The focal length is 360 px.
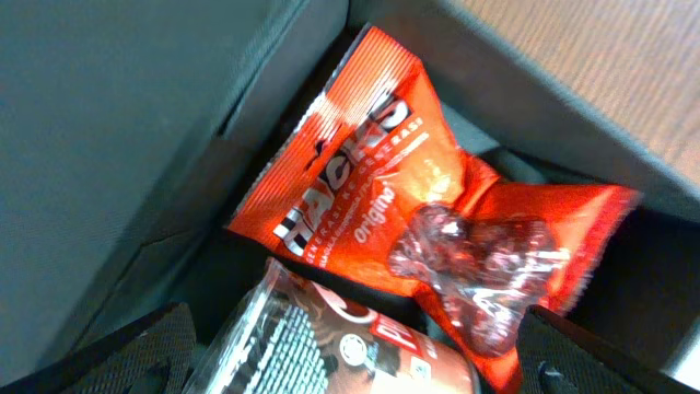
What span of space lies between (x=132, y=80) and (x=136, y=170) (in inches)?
1.06

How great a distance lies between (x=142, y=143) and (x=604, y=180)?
174 mm

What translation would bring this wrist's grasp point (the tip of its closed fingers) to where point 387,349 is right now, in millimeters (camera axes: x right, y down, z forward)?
(14, 24, 39)

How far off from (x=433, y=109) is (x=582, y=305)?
113 millimetres

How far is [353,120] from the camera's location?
155mm

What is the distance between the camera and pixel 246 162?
0.153 m

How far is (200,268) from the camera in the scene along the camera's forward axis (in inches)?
7.05

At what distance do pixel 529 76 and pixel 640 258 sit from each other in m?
0.099

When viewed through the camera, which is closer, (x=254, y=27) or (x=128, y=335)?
(x=128, y=335)

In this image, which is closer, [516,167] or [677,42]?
[516,167]

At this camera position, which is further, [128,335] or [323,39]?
[323,39]

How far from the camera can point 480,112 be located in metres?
0.167

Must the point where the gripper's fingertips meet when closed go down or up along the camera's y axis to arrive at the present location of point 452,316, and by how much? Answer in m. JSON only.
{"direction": "down", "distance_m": 0.019}

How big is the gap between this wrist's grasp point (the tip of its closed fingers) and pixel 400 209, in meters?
0.063

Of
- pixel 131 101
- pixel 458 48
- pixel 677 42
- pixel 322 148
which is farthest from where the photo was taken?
pixel 677 42

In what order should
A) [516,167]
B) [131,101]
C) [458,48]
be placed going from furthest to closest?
[516,167], [458,48], [131,101]

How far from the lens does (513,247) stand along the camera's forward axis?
14.9 cm

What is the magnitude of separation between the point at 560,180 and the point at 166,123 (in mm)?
174

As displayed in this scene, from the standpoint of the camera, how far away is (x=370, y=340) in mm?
133

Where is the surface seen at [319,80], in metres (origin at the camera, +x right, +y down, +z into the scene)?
(-0.014, -0.052, 0.159)

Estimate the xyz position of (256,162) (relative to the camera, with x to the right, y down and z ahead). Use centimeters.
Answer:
(-4.3, -1.5, 16.1)

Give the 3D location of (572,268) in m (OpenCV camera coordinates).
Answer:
(0.091, 0.030, 0.146)

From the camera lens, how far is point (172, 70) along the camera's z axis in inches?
4.22

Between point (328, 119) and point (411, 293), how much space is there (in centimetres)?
9.0

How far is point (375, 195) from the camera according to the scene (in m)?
0.146

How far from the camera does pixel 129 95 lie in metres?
0.106

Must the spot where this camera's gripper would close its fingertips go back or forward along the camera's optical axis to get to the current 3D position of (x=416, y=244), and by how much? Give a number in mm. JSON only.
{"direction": "forward", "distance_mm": 57}
